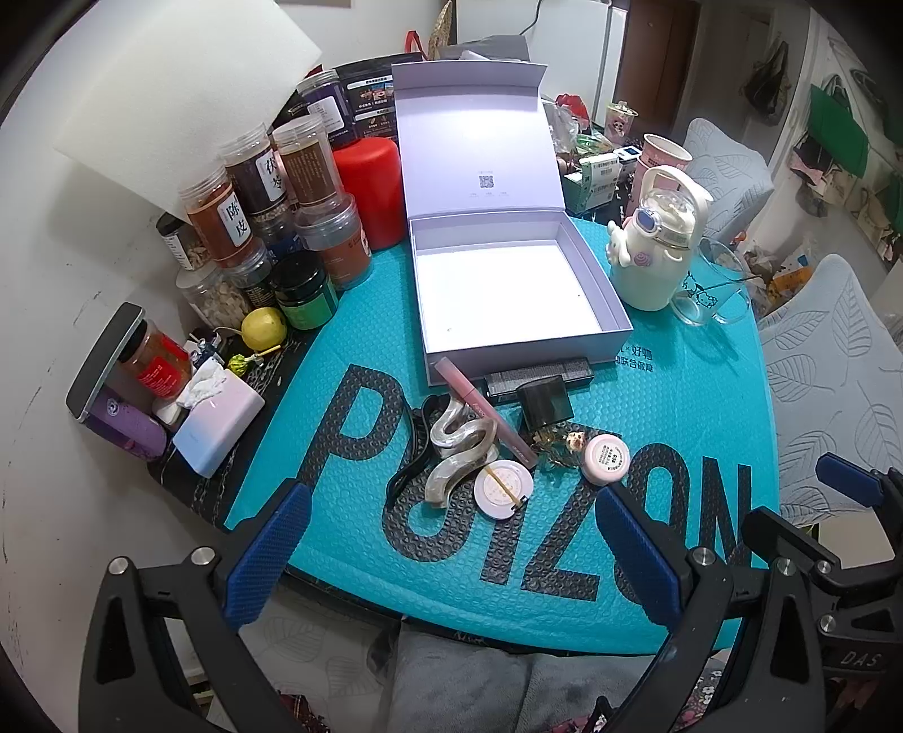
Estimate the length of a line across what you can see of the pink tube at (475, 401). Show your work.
Physical size ≈ 13.2 cm
Edges: (438, 361), (536, 465)
Size in pixels = √((536 − 438)² + (465 − 361)²) = 143 px
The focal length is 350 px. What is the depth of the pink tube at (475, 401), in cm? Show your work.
Depth = focal length × physical size / size in pixels = 350 × 13.2 / 143 = 32.3 cm
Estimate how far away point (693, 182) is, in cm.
25.3
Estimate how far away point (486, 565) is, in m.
0.27
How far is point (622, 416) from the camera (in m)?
0.34
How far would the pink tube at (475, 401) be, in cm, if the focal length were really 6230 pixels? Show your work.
Depth = focal length × physical size / size in pixels = 6230 × 13.2 / 143 = 575.1 cm
